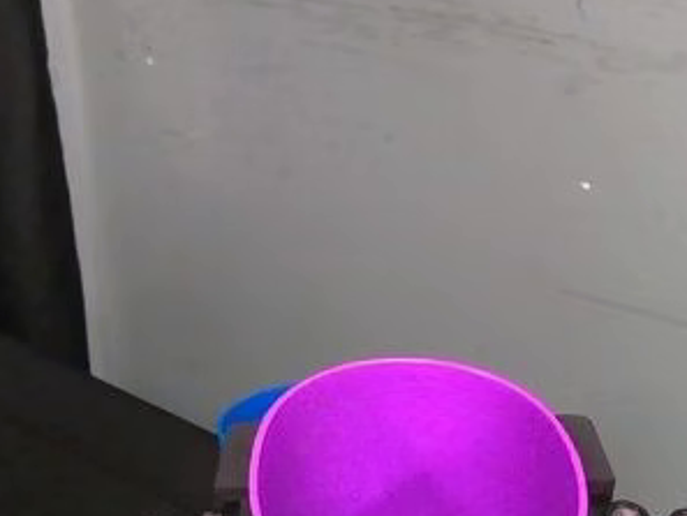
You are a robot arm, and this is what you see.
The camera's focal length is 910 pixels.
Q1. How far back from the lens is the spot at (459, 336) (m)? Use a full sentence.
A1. From the viewpoint of this photo, the spot at (459, 336) is 0.768 metres away.

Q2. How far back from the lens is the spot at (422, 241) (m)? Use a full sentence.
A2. From the viewpoint of this photo, the spot at (422, 241) is 0.740 metres away.

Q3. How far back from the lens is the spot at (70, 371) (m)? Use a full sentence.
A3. From the viewpoint of this photo, the spot at (70, 371) is 0.543 metres away.

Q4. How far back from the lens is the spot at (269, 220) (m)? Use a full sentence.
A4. From the viewpoint of this photo, the spot at (269, 220) is 0.826 metres away.

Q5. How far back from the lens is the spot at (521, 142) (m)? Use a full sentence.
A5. From the viewpoint of this photo, the spot at (521, 142) is 0.647 metres away.

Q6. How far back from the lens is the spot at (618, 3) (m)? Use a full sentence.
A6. From the viewpoint of this photo, the spot at (618, 3) is 0.562 metres away.

